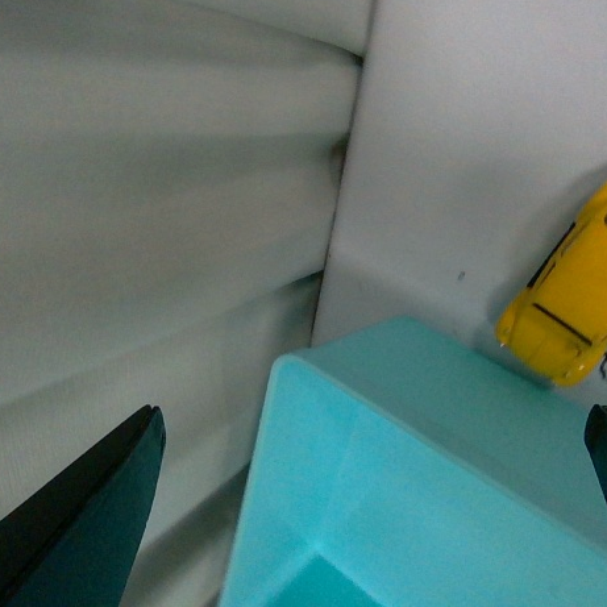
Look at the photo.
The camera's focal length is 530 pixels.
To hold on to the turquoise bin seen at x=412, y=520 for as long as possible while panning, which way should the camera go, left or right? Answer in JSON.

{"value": "right"}

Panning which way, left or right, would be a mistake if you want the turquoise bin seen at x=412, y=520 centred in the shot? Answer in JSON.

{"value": "left"}

